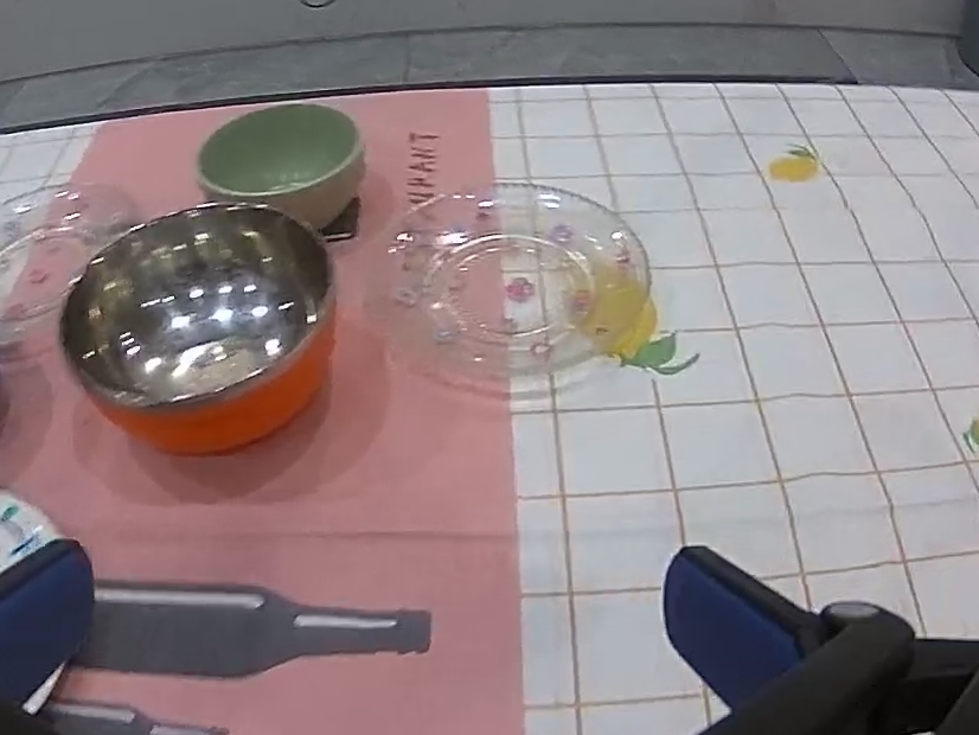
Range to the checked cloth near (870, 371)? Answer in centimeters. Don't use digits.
forty centimetres
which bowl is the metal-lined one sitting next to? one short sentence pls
It is next to the green bowl.
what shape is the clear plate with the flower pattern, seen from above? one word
Round
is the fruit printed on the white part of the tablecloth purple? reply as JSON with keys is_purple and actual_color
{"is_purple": false, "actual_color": "yellow"}
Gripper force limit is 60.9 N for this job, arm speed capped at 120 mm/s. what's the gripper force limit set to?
60.9 N
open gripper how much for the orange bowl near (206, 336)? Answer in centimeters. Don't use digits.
twelve centimetres
